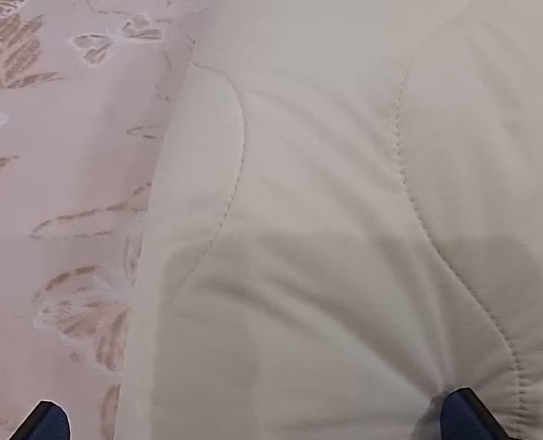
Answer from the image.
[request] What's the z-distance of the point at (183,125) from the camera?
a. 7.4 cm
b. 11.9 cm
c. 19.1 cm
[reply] b.
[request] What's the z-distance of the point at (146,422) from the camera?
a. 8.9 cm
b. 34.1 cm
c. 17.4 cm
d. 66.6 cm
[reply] a.
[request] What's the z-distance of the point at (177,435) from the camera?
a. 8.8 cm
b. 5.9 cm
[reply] a.
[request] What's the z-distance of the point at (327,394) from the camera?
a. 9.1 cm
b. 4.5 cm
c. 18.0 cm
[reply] a.
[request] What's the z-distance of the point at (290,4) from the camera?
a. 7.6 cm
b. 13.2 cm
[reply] b.
